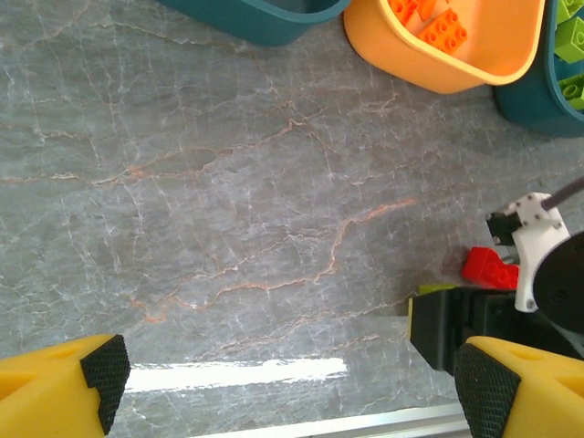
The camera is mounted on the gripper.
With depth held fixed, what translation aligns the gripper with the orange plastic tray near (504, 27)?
right by 7.5 inches and up by 3.5 inches
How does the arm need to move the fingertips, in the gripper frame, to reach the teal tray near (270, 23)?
left by 0.6 inches, up by 3.4 inches and forward by 7.4 inches
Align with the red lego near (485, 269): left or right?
right
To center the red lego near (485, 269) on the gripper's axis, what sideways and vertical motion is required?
right by 7.1 inches and down by 4.5 inches
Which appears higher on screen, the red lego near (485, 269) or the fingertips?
the red lego near (485, 269)
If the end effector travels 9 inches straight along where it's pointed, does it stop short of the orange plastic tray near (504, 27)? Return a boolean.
true
